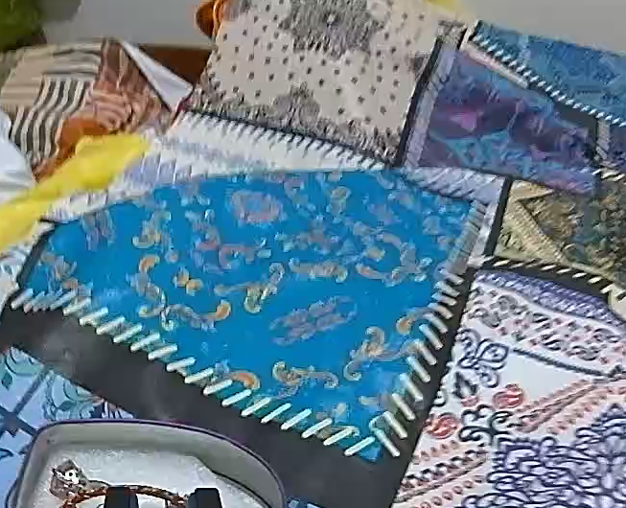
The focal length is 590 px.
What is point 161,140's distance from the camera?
569mm

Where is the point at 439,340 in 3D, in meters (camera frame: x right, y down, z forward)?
(0.063, 0.040, 0.286)

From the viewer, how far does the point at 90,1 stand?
155.0cm

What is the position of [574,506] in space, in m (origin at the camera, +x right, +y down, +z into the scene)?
(0.098, 0.081, 0.182)

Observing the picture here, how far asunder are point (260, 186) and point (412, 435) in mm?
190

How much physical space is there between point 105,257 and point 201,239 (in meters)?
0.05

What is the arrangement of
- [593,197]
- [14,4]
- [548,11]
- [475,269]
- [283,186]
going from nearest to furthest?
[475,269] → [283,186] → [593,197] → [548,11] → [14,4]

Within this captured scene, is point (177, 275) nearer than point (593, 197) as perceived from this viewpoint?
Yes

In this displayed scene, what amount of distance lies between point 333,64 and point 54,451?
46.9 cm

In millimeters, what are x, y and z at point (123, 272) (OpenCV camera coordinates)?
(-96, 9, 290)

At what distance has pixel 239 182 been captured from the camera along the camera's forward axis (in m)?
0.37

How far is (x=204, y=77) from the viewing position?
607 mm

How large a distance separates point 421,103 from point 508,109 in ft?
0.34

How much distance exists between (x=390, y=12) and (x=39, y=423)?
1.813ft

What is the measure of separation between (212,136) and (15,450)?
0.40 metres

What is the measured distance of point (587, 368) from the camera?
0.28 m

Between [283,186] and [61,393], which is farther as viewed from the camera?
[283,186]

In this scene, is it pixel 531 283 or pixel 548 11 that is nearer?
pixel 531 283

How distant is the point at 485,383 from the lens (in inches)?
10.80

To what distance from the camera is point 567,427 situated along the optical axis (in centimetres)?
23.7

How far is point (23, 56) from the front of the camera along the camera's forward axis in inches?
39.53

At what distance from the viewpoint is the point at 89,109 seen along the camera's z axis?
906 mm

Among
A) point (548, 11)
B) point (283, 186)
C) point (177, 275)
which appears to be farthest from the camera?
point (548, 11)
